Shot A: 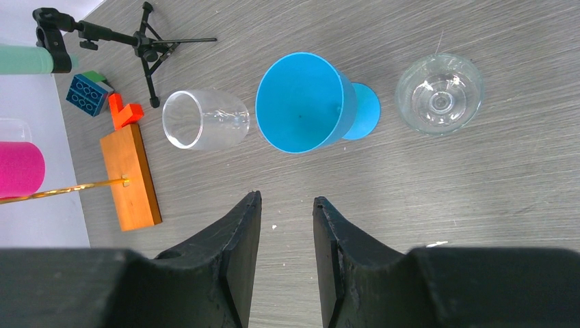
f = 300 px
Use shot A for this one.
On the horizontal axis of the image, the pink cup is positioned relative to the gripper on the left.
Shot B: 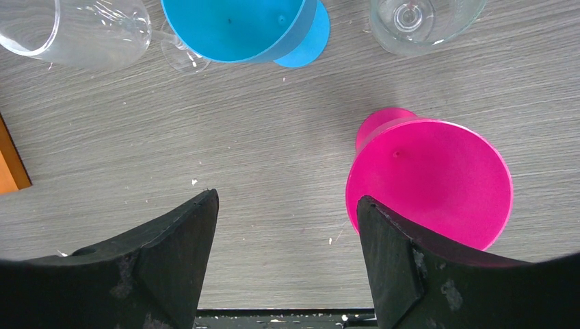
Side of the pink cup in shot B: right.
